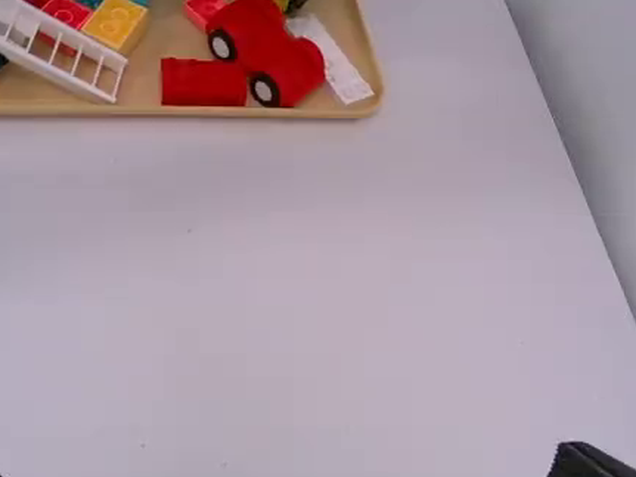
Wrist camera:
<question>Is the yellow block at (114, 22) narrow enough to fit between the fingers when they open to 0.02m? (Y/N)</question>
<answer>N</answer>
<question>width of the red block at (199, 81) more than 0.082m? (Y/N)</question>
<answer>N</answer>
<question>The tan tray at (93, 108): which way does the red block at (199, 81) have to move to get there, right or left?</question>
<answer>left</answer>
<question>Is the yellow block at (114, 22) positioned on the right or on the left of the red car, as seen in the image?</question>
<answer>left</answer>
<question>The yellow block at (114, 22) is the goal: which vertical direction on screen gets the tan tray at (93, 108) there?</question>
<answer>up</answer>
